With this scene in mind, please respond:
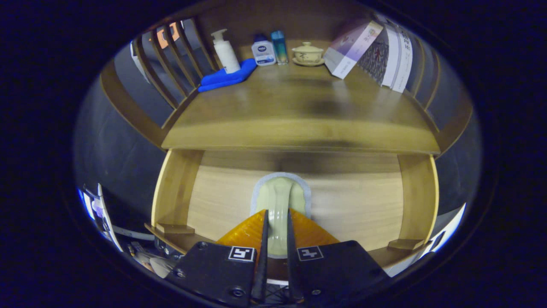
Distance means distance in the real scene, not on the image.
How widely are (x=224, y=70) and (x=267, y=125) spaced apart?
311 millimetres

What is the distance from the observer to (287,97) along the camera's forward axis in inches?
8.13

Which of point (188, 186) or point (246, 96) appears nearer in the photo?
point (246, 96)

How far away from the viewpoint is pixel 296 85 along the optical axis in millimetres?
227

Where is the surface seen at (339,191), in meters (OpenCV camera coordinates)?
(0.116, 0.076, 0.229)

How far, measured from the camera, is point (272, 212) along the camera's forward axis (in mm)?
132

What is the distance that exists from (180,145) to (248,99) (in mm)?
154

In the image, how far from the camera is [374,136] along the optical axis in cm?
14.4

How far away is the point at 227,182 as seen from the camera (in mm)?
271

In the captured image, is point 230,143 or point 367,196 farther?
point 367,196

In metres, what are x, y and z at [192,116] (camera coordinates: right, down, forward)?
(-0.173, -0.092, 0.231)

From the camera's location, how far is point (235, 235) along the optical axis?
0.276ft

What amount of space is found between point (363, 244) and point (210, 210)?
31.6cm

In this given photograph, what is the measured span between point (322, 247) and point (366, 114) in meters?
0.198

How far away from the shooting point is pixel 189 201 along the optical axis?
0.252 metres

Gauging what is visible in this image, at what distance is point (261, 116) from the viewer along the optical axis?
191 millimetres

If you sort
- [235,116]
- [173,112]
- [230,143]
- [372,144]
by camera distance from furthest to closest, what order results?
1. [173,112]
2. [235,116]
3. [230,143]
4. [372,144]

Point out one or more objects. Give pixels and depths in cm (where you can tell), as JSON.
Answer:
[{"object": "small teal bottle", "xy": [279, 46]}, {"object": "wooden drawer", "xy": [174, 193], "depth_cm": 21.6}, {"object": "lidded tea bowl", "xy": [307, 53]}, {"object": "blue cloth", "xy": [224, 76], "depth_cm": 26.7}, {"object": "countertop", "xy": [299, 111], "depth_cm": 18.4}, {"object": "white pump bottle", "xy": [225, 51]}]
